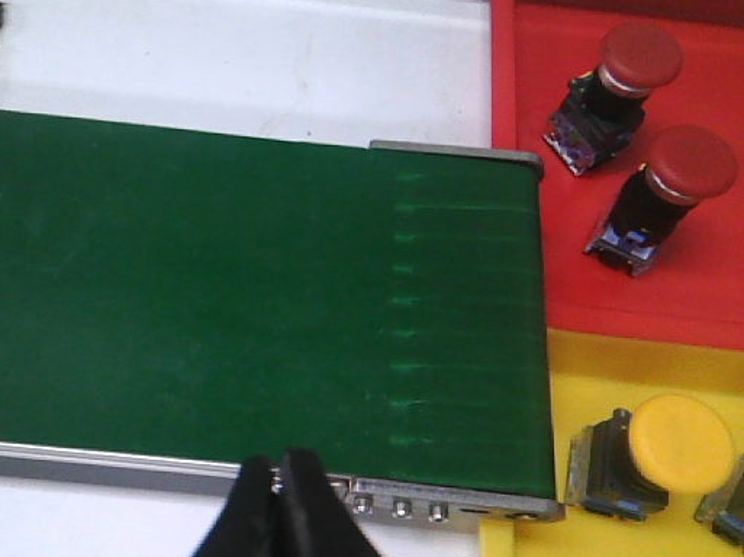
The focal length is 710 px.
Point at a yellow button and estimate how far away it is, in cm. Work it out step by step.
Pixel: (680, 444)
Endpoints: (630, 443), (731, 443)
Size in the image = 731 − 630 = 101 px
Physical size ≈ 3.6 cm
Depth = focal length × physical size / size in the image = 710 × 3.6 / 101 = 25.3 cm
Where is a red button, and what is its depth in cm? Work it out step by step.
Pixel: (643, 55)
Endpoints: (602, 55), (682, 55)
Size in the image = 682 − 602 = 80 px
Physical size ≈ 3.6 cm
Depth = focal length × physical size / size in the image = 710 × 3.6 / 80 = 31.9 cm
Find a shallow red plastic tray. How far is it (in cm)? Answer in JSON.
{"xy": [548, 28], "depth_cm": 44.4}
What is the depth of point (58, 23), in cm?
43.7
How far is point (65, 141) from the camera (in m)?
0.319
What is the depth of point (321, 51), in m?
0.435
